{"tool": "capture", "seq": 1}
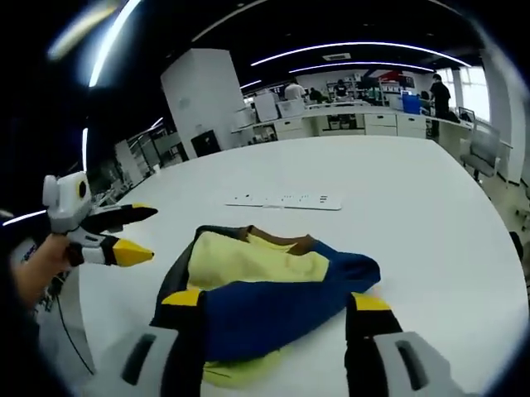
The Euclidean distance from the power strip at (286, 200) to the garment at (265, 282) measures 10.3in.
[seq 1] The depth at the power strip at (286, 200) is 15.5in.
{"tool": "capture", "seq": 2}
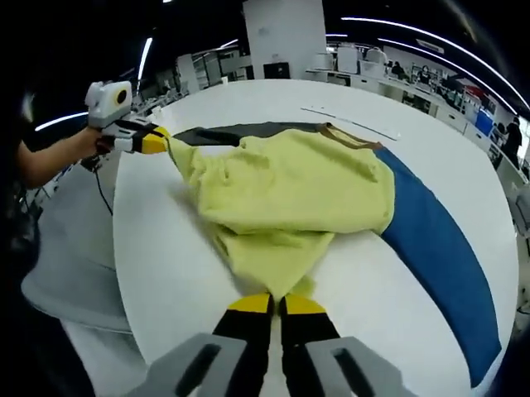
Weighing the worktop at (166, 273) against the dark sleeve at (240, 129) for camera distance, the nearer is the worktop.
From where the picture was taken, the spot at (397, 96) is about 101.9in away.
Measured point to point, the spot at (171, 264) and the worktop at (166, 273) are 0.5in apart.
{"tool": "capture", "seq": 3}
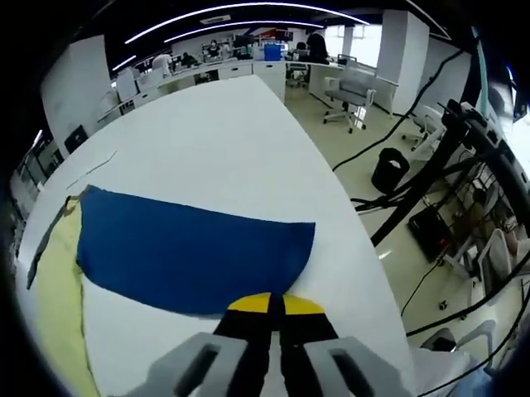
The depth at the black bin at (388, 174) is 42.2in.
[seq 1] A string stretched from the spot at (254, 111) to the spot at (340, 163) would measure 86.2in.
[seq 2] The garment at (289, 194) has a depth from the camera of 7.0in.
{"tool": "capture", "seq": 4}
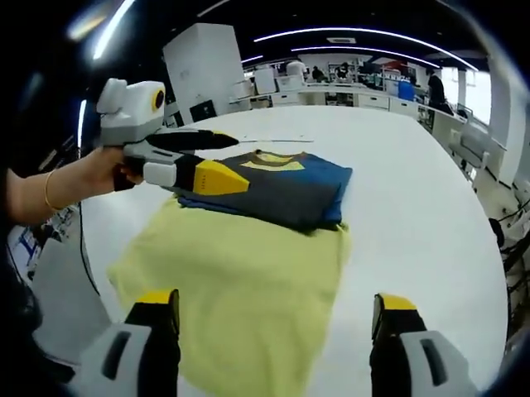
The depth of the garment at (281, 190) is 11.1in.
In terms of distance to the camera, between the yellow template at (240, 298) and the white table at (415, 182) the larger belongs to the white table.
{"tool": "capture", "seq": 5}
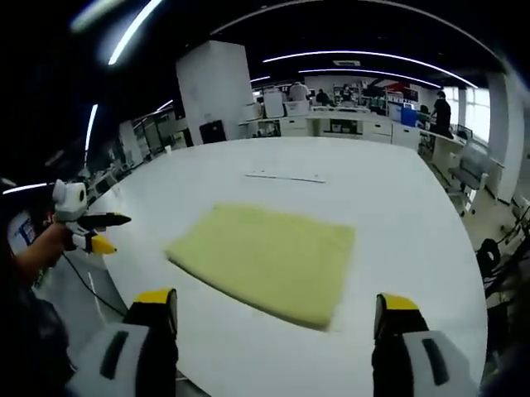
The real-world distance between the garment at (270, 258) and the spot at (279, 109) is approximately 96.5in.
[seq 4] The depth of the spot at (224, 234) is 9.5in.
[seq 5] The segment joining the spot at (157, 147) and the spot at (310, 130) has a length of 205.2in.
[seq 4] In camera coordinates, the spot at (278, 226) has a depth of 9.2in.
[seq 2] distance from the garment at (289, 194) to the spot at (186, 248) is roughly 5.2in
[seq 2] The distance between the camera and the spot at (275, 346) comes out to 4.4in.
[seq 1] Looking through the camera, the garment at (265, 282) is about 5.9in away.
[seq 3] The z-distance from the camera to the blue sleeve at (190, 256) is 5.8in.
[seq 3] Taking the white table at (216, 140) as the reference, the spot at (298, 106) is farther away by 75.7in.
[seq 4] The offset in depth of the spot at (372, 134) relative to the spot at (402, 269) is 10.8in.
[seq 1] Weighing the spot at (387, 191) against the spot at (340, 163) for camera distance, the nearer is the spot at (387, 191).
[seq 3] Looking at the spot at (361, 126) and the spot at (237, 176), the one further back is the spot at (361, 126).
